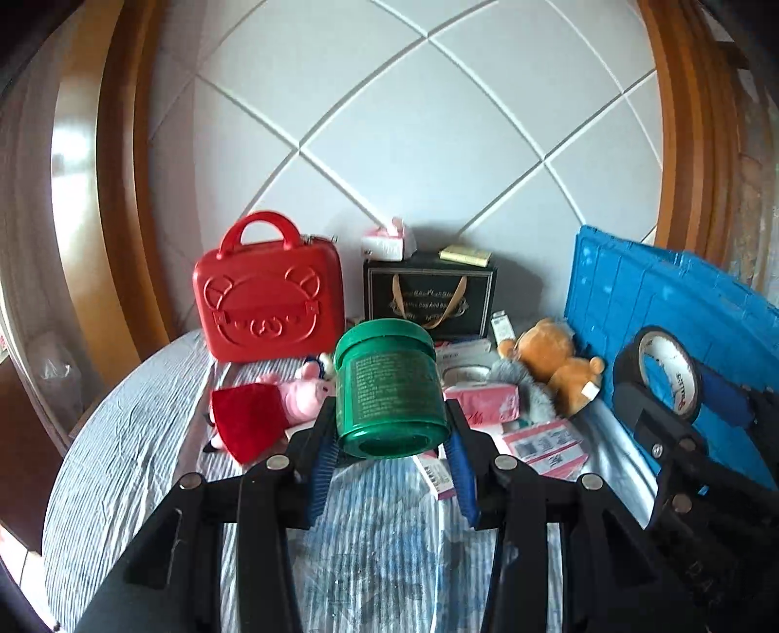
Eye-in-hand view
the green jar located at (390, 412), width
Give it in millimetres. It's about 37 millimetres across.
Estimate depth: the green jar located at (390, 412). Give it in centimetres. About 9.2 centimetres from the camera.
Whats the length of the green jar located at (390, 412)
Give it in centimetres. around 5.3 centimetres
